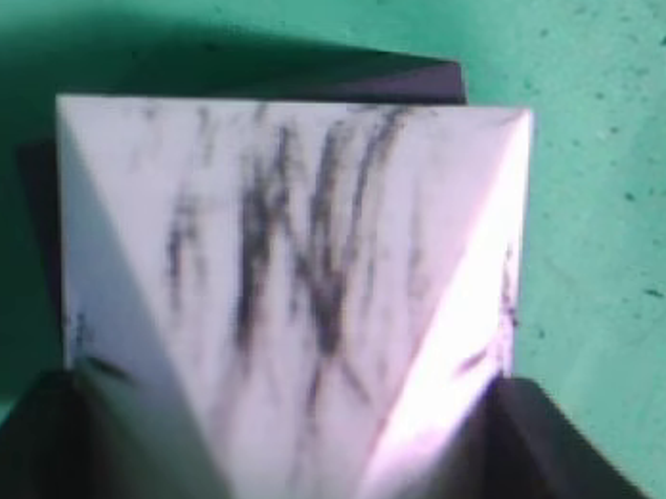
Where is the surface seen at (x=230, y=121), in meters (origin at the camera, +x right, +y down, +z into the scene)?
(-0.011, -0.013, 0.097)

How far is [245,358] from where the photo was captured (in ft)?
0.307

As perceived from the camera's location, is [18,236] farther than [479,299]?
Yes

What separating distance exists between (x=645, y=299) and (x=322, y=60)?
3.31 inches

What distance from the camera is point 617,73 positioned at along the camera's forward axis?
19.1cm

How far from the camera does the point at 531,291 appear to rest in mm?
199

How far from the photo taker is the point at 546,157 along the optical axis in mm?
194

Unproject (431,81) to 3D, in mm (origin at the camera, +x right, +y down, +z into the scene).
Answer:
(16, -27, 150)

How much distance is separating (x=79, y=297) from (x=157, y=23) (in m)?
0.092

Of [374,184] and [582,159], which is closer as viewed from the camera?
[374,184]

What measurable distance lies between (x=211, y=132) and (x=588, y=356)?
131mm

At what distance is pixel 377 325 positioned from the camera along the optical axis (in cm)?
9.7

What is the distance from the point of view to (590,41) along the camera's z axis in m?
0.190

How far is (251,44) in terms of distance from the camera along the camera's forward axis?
0.183 m

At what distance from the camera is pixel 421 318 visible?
99 millimetres

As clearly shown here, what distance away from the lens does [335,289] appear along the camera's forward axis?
9.6 cm

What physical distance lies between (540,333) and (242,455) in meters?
0.121

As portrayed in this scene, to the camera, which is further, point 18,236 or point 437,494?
point 18,236

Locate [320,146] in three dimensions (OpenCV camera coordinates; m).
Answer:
(-0.001, -0.011, 0.097)

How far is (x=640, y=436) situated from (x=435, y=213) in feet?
0.418
